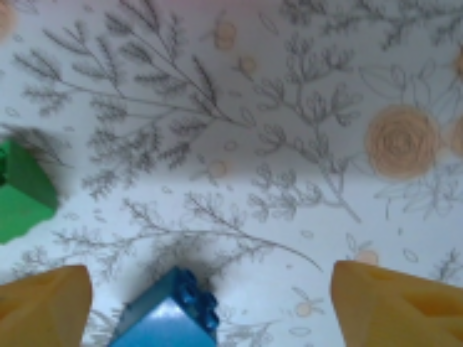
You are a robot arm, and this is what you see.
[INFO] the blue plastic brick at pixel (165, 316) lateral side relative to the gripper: Left
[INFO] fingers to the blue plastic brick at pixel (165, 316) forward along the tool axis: 2 cm
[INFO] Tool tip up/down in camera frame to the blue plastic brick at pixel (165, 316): Down
